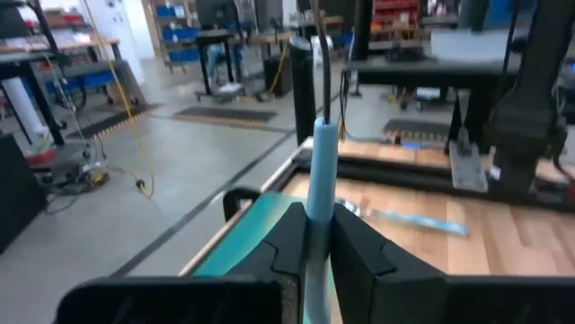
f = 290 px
At what distance from the camera does point (342, 184) appear?
a) 11.8cm
b) 32.6cm
c) 19.6cm
d) 54.2cm
d
What's the range from the camera to the light-blue handle at pixel (321, 171)?
a) 9.2cm
b) 19.4cm
c) 4.3cm
a
Say how much deeper point (122, 175) sits than point (132, 274).
a) 100.3cm
b) 207.6cm
c) 144.3cm
a
